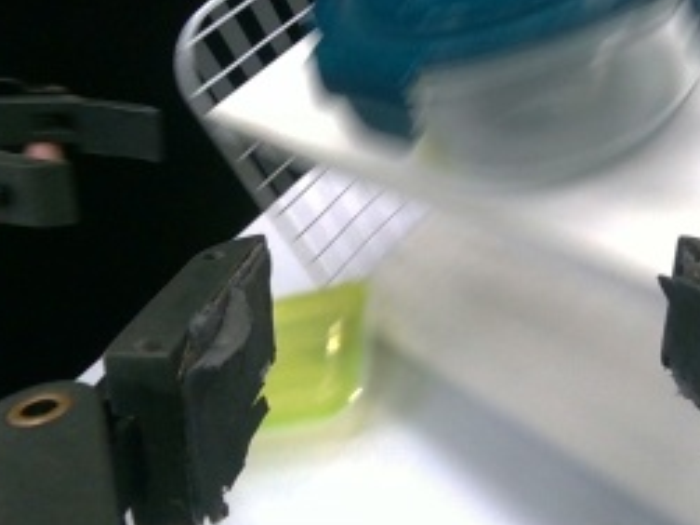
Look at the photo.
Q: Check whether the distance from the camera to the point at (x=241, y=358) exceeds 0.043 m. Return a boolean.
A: true
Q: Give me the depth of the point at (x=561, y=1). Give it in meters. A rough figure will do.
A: The point at (x=561, y=1) sits about 0.15 m away.
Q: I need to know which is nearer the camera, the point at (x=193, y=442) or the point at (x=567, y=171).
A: The point at (x=193, y=442) is nearer.
